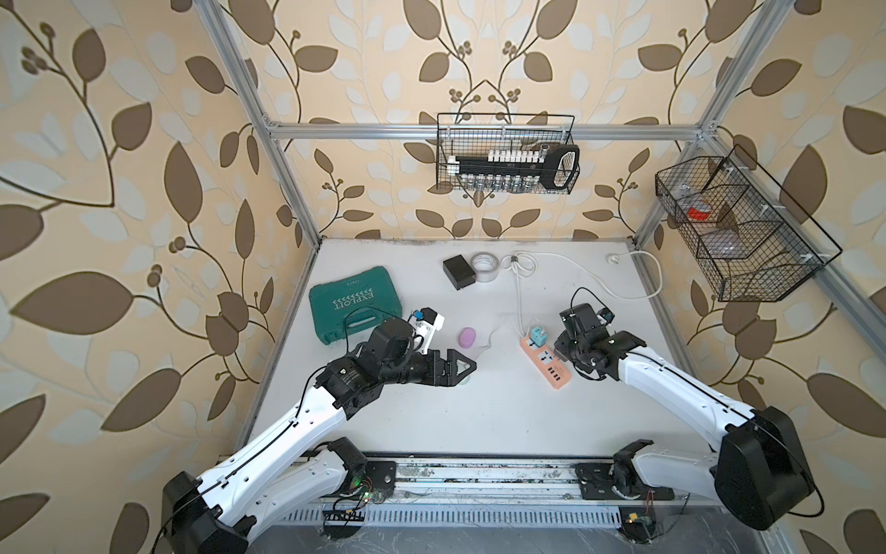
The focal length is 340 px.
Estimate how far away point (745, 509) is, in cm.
42.4
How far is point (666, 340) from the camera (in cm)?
97.9
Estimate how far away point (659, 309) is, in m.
1.06
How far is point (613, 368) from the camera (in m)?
0.59
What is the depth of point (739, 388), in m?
0.83
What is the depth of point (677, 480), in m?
0.55
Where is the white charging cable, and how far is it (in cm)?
(506, 325), 99.8 cm
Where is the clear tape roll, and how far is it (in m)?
(486, 265), 1.148 m
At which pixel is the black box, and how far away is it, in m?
(462, 274), 1.079 m
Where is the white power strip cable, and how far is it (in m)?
(612, 259), 1.145 m
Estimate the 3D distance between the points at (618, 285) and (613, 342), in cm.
54.9
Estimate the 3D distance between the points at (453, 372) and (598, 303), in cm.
36.4
